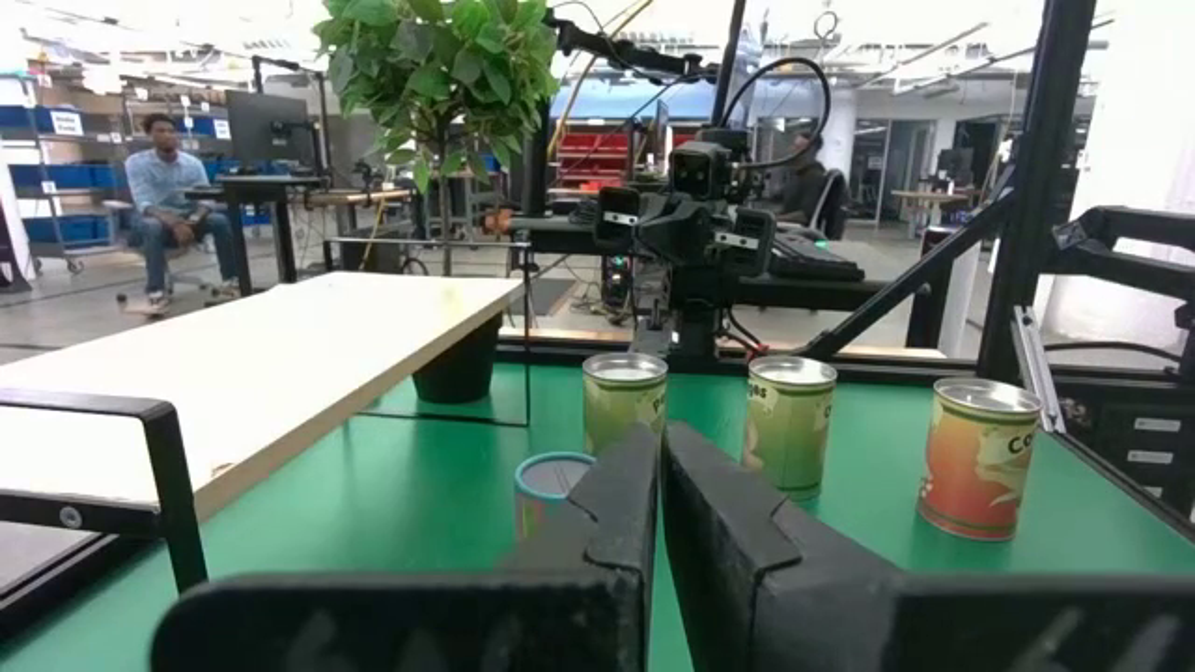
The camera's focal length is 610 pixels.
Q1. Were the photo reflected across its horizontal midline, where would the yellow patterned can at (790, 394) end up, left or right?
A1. right

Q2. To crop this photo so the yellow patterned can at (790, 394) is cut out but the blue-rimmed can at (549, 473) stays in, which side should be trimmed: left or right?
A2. right

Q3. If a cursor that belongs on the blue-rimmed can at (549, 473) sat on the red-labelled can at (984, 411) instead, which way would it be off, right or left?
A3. right

